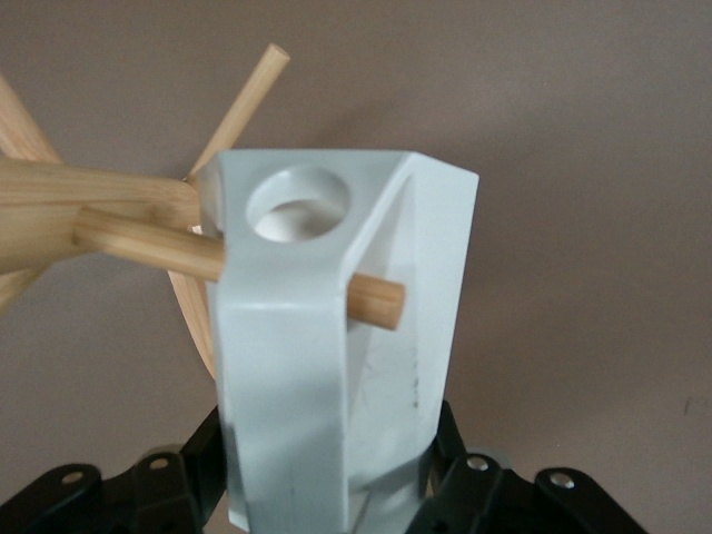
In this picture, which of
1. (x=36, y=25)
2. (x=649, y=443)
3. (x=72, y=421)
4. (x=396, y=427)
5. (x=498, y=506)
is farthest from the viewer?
(x=649, y=443)

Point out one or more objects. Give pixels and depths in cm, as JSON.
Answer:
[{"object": "peg", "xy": [235, 259], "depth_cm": 9.7}]

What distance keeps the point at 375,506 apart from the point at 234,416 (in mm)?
64

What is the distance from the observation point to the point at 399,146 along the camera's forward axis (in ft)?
1.189

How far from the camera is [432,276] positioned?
0.126 m

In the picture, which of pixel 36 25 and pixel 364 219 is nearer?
pixel 364 219

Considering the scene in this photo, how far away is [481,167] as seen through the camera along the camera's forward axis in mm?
375

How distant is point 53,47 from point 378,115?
0.247 meters

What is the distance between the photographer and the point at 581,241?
400 mm

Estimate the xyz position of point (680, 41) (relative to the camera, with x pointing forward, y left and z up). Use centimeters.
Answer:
(38.2, -28.6, 20.5)

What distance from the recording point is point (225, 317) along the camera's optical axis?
0.305 ft

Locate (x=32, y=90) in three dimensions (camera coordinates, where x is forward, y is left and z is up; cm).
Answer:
(31.7, 24.2, 13.4)

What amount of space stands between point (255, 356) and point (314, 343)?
1.4 centimetres

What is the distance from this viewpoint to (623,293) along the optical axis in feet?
1.360

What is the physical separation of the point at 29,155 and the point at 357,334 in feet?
0.287

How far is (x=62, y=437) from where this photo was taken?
362 mm

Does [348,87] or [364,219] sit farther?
[348,87]

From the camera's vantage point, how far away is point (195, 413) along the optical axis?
37.5 centimetres
